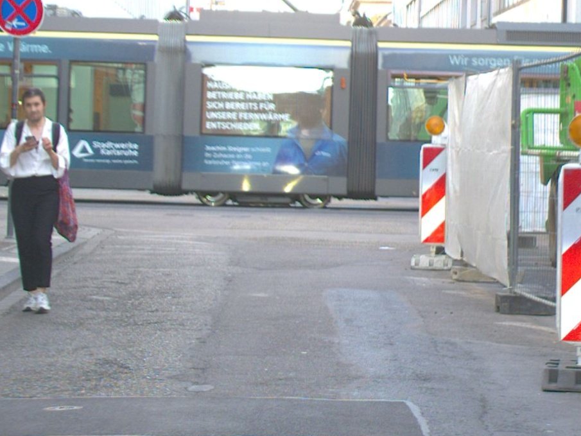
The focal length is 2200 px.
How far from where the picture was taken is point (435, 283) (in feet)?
66.2

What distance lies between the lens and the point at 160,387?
1210 centimetres

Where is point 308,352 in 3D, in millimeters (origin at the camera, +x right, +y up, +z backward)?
(114, -853, -14089)

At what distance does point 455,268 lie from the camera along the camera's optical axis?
2271 centimetres

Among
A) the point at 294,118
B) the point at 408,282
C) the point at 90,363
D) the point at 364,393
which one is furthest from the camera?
the point at 294,118

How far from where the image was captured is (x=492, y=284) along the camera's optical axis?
2061 cm

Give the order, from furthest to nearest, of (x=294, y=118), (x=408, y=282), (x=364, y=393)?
(x=294, y=118)
(x=408, y=282)
(x=364, y=393)

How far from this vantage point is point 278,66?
128 ft

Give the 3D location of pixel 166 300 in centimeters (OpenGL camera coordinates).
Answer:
(-101, -66, -1796)

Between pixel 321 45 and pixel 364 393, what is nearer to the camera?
pixel 364 393

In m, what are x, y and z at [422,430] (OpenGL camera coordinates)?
(0.64, -1.02, -10.68)

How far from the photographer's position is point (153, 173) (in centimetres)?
3901

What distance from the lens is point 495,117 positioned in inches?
765

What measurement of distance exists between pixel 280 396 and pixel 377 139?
89.3 feet

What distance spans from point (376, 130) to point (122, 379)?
26.6 m

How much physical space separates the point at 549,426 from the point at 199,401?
1.84m

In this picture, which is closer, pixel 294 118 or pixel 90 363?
pixel 90 363

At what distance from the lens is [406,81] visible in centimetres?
3895

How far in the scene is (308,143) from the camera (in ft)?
128

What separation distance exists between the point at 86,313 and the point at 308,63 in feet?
73.9

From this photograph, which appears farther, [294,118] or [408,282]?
[294,118]

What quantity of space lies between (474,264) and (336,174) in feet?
52.2

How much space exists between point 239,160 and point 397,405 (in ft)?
89.9
